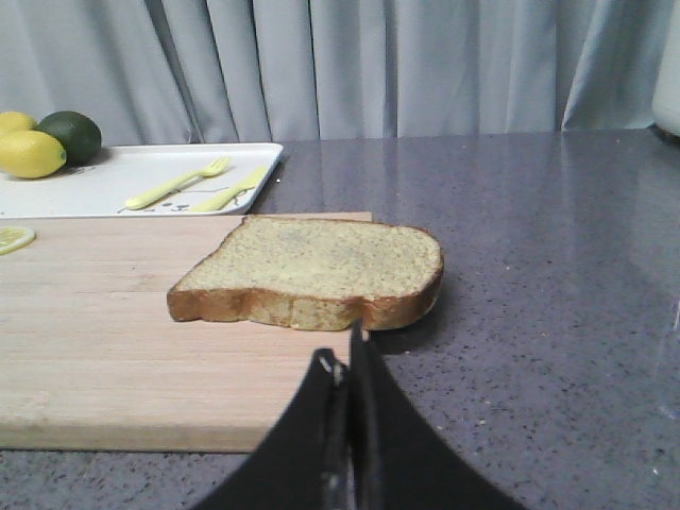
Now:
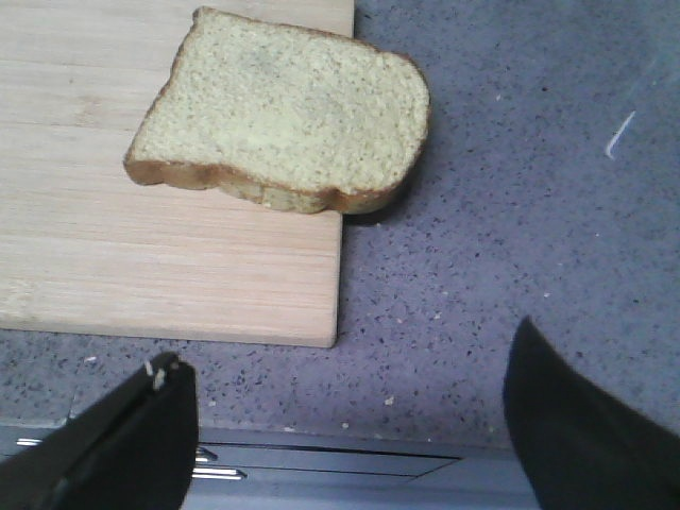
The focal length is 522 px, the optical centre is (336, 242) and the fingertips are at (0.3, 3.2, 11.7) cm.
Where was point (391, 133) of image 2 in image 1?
[408, 265]
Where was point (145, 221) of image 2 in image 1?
[177, 344]
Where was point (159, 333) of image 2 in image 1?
[172, 435]
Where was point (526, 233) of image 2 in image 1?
[563, 353]
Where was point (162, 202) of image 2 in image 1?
[196, 331]
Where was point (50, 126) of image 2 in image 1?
[108, 293]
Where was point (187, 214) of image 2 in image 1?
[219, 337]
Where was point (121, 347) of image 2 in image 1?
[127, 463]
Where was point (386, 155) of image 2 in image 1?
[405, 277]
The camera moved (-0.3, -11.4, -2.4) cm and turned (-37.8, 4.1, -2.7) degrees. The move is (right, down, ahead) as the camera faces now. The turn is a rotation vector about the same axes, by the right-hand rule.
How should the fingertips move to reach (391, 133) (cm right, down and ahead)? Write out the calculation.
In image 1: (408, 265)
Lens distortion: small
Without the rotation = (408, 265) rotated by (37.8, -4.1, 2.7) degrees = (389, -122)
Disparity in y = -122 − 133 = -255 px
Pixels from centre = -122 − 242 = -364 px
Depth = (focal length × move down − pixels from centre × move ahead) / disparity = (522 × (-11.4) − (-364) × (-2.4)) / (-255) = (-5950.8 − 873.6) / (-255) = -6824.4 / (-255) = 26.8 cm
Right of the camera = (x − centre x) × depth / focal length = (391 − 336) × 26.8 / 522 = 2.8 cm
Down from the camera = (y − centre y) × depth / focal length = (133 − 242) × 26.8 / 522 = -5.6 cm
From the fingertips = (right, down, depth) − fingertips = (2.8, -5.6, 26.8) − (0.3, 3.2, 11.7) = (2.5, -8.8, 15.1) cm
If I closed now, would that point be between the fingertips? no
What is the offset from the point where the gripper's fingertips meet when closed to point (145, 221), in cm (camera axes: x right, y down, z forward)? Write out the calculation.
In image 1: (177, 344)
Lens distortion: small
Without the rotation = (177, 344) rotated by (37.8, -4.1, 2.7) degrees = (118, -34)
Disparity in y = -34 − 221 = -255 px
Pixels from centre = -34 − 242 = -276 px
Depth = (focal length × move down − pixels from centre × move ahead) / disparity = (522 × (-11.4) − (-276) × (-2.4)) / (-255) = (-5950.8 − 662.4) / (-255) = -6613.2 / (-255) = 25.9 cm
Right of the camera = (x − centre x) × depth / focal length = (145 − 336) × 25.9 / 522 = -9.5 cm
Down from the camera = (y − centre y) × depth / focal length = (221 − 242) × 25.9 / 522 = -1.0 cm
From the fingertips = (right, down, depth) − fingertips = (-9.5, -1.0, 25.9) − (0.3, 3.2, 11.7) = (-9.8, -4.2, 14.2) cm
If I closed now, would that point be between the fingertips? no
